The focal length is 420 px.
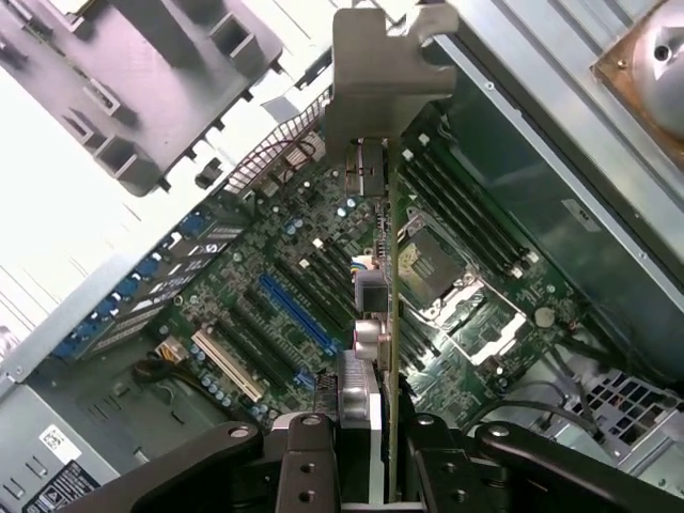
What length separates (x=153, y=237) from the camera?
0.814 ft

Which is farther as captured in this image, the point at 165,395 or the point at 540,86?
the point at 540,86

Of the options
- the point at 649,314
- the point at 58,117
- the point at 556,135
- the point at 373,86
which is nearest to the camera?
the point at 373,86

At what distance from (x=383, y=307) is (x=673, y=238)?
432 mm

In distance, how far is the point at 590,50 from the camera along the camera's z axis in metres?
0.41

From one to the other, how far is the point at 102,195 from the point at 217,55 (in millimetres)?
180

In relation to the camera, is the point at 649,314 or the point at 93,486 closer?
the point at 93,486

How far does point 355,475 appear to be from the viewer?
0.363 ft

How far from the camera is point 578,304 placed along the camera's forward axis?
0.40m

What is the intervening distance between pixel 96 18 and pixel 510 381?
1.742 feet

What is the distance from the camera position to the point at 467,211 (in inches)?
15.50

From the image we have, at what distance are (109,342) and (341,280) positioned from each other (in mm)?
201

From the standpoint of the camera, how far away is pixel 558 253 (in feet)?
1.21

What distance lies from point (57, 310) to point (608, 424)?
0.44 metres

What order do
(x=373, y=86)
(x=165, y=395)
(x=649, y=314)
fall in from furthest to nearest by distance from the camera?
1. (x=165, y=395)
2. (x=649, y=314)
3. (x=373, y=86)

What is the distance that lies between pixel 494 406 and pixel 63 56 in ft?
1.74

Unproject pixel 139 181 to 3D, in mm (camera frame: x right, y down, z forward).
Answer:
(-193, -77, 400)

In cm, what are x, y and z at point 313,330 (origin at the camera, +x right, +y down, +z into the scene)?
(-2.6, 6.5, 39.3)

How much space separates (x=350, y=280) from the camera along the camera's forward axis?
0.40 m

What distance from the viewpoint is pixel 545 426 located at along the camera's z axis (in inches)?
15.88

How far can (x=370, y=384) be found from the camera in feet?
0.40

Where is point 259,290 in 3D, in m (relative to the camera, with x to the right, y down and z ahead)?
(-0.078, 0.027, 0.401)

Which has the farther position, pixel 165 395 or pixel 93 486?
pixel 165 395
